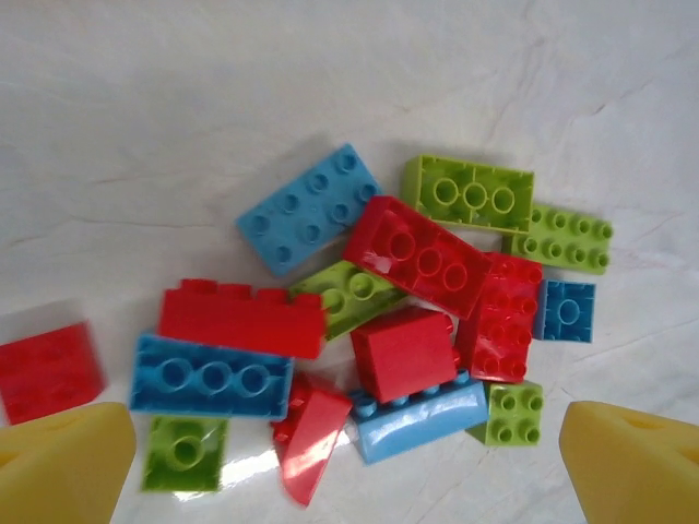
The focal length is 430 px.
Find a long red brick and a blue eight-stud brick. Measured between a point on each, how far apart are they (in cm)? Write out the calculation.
Long red brick: at (243, 317), depth ≈ 16.6 cm
Blue eight-stud brick: at (307, 207), depth ≈ 19.0 cm
Difference in the image plane ≈ 5.1 cm
Depth difference = 19.0 - 16.6 = 2.4 cm
Distance = √(difference in the image plane² + depth difference²) = √(5.1² + 2.4²) = 5.6 cm
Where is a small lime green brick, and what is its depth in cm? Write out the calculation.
Location: (513, 413)
Edges: (505, 384), (505, 445)
Apparent span = 445 - 384 = 61 px
Real span ≈ 3.0 cm
Depth = focal length · real span / apparent span = 430 · 3.0 / 61 = 21.1 cm
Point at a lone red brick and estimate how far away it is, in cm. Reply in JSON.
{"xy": [45, 372], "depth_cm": 16.5}
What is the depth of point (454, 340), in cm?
23.0
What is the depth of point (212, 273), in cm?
19.8
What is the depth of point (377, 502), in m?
0.219
